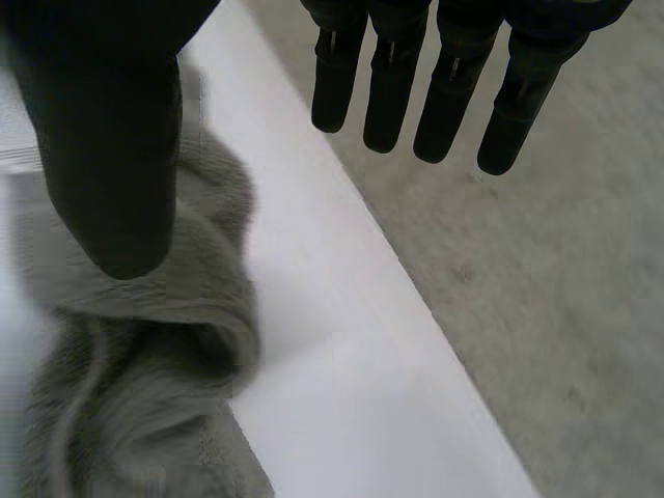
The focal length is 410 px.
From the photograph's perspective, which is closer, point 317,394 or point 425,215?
point 317,394

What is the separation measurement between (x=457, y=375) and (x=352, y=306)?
19.8 centimetres

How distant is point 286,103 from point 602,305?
1.741ft

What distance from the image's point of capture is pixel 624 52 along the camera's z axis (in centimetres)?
48.6

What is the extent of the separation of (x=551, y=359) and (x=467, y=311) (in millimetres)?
120

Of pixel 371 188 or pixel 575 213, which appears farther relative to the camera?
pixel 371 188

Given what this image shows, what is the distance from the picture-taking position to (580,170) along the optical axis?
0.510 metres

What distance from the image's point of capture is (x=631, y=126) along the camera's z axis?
0.483 metres

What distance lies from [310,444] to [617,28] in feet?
1.898

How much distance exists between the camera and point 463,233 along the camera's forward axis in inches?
23.11

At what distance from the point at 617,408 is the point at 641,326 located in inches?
4.16

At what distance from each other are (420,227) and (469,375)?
0.735 ft

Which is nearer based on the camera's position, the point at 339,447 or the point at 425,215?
the point at 339,447

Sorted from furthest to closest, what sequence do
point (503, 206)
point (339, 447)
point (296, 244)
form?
point (503, 206)
point (296, 244)
point (339, 447)

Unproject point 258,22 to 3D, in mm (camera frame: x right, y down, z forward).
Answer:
(-131, -420, 764)

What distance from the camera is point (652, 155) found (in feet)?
1.554

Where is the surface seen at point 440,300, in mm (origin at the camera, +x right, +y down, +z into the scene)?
(166, 81, 605)

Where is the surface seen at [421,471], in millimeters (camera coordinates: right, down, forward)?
(87, 211, 378)

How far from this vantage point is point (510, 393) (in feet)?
1.827

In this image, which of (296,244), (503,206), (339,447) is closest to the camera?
(339,447)

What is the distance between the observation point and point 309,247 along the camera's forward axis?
1.540ft

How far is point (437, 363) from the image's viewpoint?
52.7 centimetres

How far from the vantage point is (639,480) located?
0.486 m
